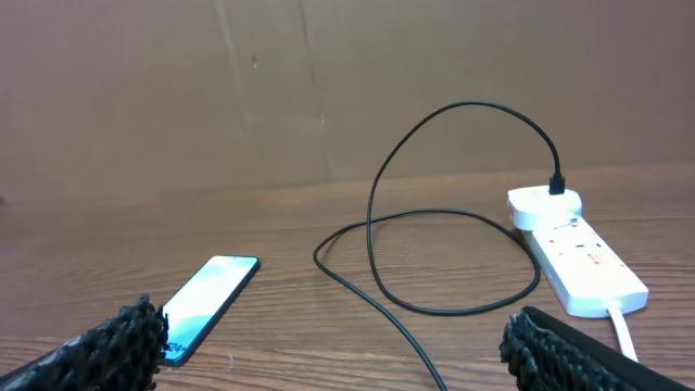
the point at [109, 304] further than 0.17 m from cam
(Y/N) Y
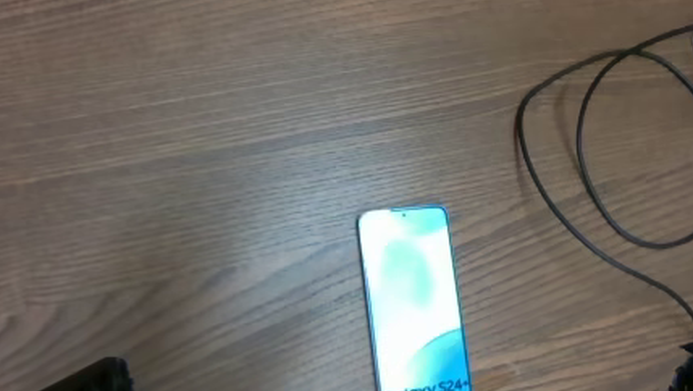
the point at [70, 252] further than 0.18 m from cam
(Y/N) Y
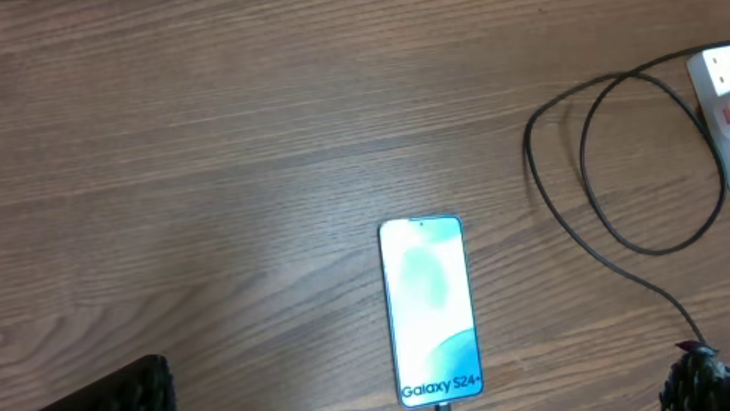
the point at [199, 224] further than 0.17 m from cam
(Y/N) Y
